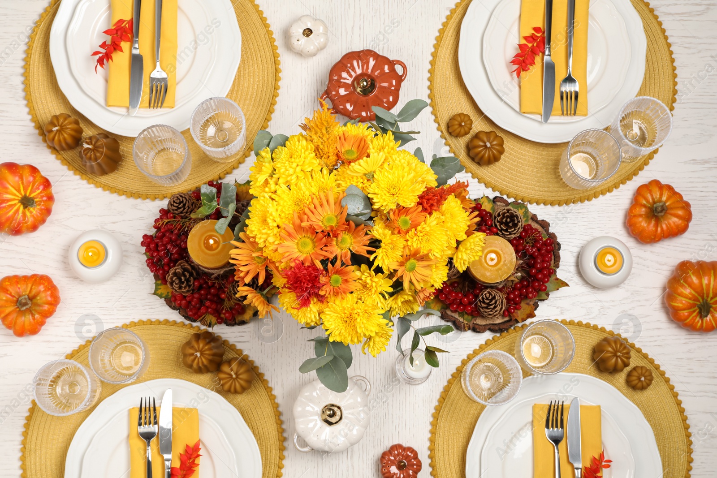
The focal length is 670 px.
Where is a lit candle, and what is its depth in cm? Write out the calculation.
Location: (493, 261)
Endpoints: (479, 282), (507, 241)
Span in the image = √((507 - 479)² + (282 - 241)²) = 50 px
True span ≈ 7.1 cm
Depth = focal length · true span / span in the image = 670 · 7.1 / 50 = 95.1 cm
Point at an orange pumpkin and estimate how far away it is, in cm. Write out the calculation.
Location: (658, 213)
Endpoints: (627, 221), (689, 204)
Span in the image = √((689 - 627)² + (221 - 204)²) = 64 px
True span ≈ 10.1 cm
Depth = focal length · true span / span in the image = 670 · 10.1 / 64 = 105.7 cm
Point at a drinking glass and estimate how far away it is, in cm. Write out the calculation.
Location: (65, 388)
Endpoints: (33, 387), (101, 388)
Span in the image = √((101 - 33)² + (388 - 387)²) = 68 px
True span ≈ 10.2 cm
Depth = focal length · true span / span in the image = 670 · 10.2 / 68 = 100.5 cm
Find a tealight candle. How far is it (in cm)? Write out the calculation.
Location: (605, 262)
Endpoints: (579, 260), (632, 264)
Span in the image = √((632 - 579)² + (264 - 260)²) = 53 px
True span ≈ 8.1 cm
Depth = focal length · true span / span in the image = 670 · 8.1 / 53 = 102.4 cm
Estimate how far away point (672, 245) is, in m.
1.077
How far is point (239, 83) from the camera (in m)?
1.069
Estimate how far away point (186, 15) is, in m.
1.052
